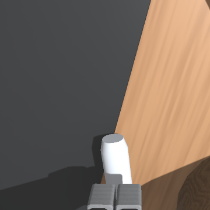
Work out whether the spot at (x=137, y=4) or the spot at (x=73, y=151) is the more distant one. the spot at (x=73, y=151)
Depth reading at the plug at pixel (x=115, y=160)? 5.6 inches
Depth estimate for the spot at (x=58, y=66), please. 5.4 inches
